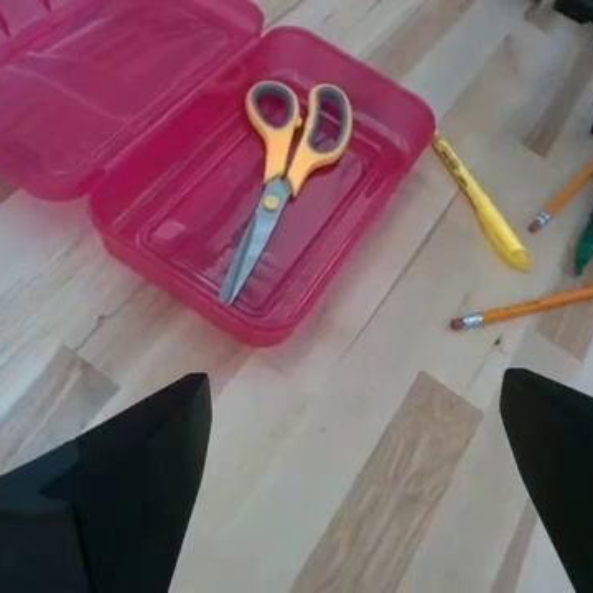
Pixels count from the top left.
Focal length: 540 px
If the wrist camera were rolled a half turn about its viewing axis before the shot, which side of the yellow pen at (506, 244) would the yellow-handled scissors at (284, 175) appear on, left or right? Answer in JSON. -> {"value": "right"}
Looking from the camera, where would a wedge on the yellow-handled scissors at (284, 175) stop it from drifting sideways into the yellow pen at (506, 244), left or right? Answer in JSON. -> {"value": "right"}
